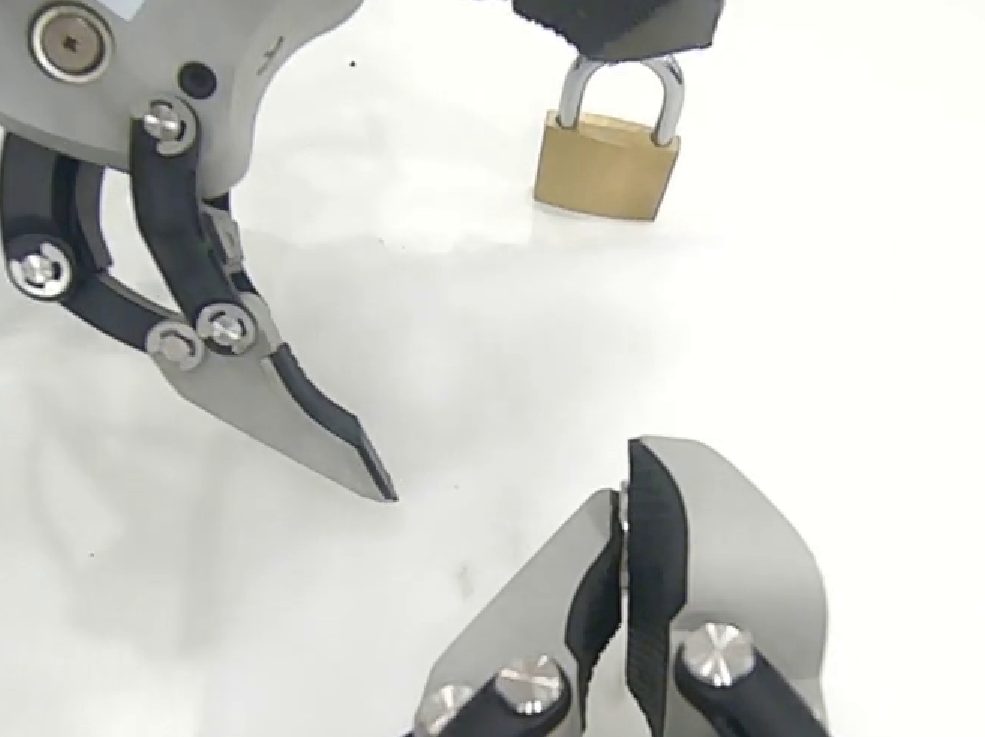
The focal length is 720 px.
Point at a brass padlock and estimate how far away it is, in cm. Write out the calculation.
Position in the image: (610, 167)
Edges: (546, 121), (679, 143)
Apparent span = √((679 − 546)² + (143 − 121)²) = 135 px
True span ≈ 4.4 cm
Distance = focal length × true span / apparent span = 720 × 4.4 / 135 = 23.5 cm
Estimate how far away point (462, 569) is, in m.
0.19
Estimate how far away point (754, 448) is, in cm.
22.7
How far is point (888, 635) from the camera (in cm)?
20.9
